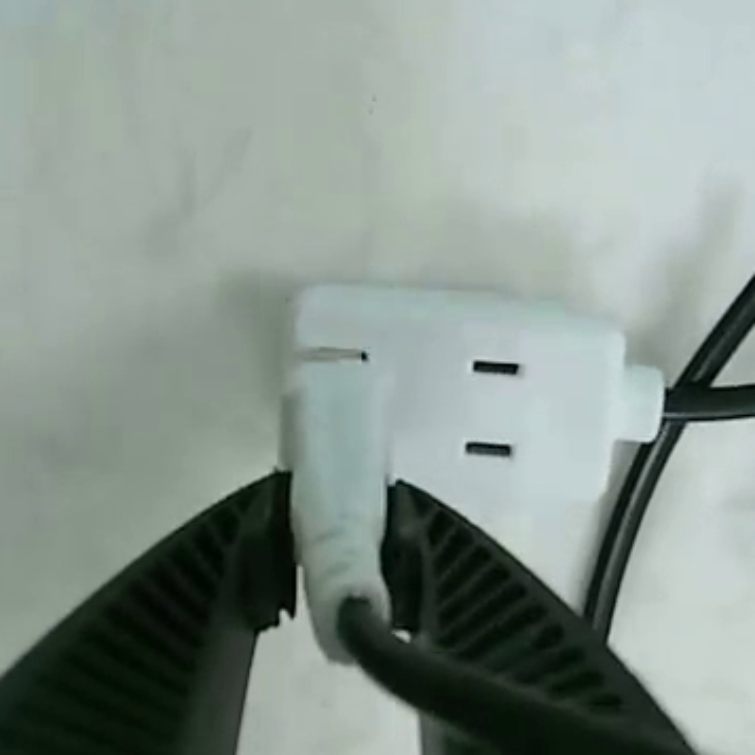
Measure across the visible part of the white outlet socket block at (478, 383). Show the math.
Actual span ≈ 5.2 cm
Opposite edges: (337, 283), (608, 475)
Apparent span = √((608 - 337)² + (475 - 283)²) = 332 px
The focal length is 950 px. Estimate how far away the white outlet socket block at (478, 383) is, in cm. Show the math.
Depth = focal length × actual span / apparent span = 950 × 5.2 / 332 = 14.9 cm
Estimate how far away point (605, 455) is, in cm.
14.9
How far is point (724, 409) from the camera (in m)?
0.149
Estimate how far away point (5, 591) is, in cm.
15.9
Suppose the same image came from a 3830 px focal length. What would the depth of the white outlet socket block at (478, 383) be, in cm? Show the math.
Depth = focal length × actual span / apparent span = 3830 × 5.2 / 332 = 60.0 cm
